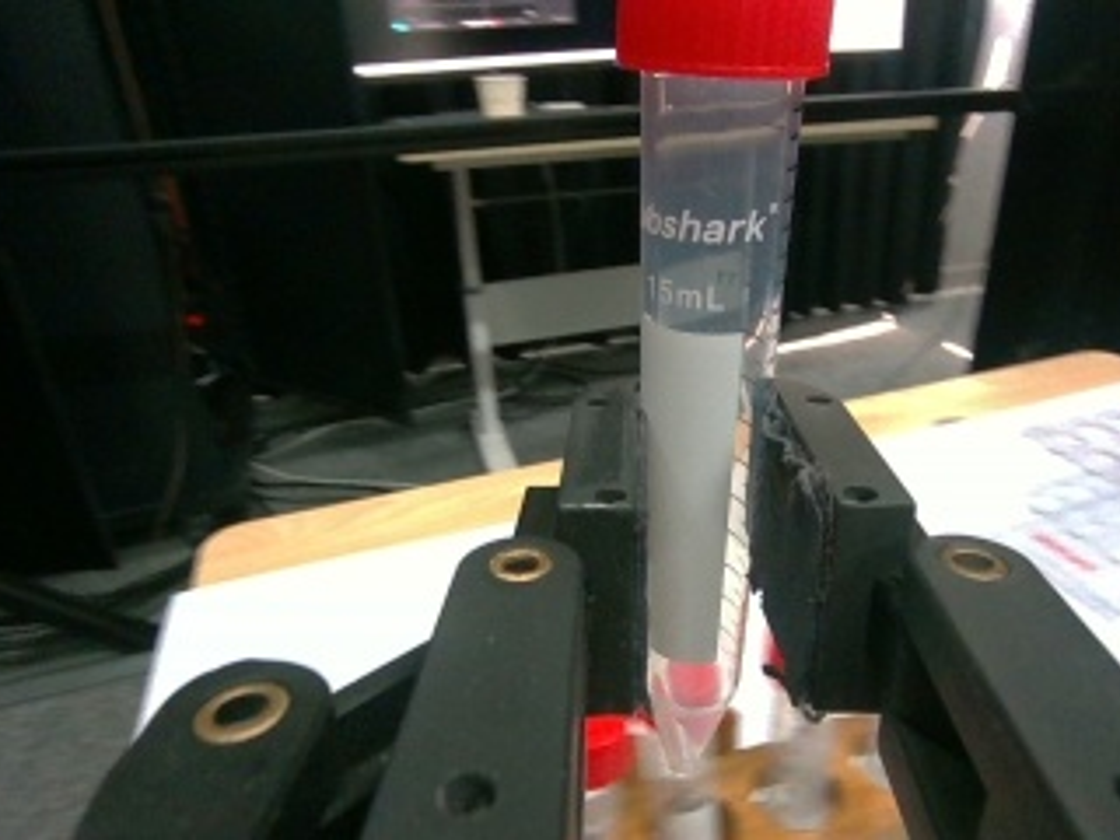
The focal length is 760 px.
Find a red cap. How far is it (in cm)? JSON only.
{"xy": [726, 40], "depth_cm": 6.5}
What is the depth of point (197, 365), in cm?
167.6
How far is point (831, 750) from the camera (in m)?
0.188
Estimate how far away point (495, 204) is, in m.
1.943
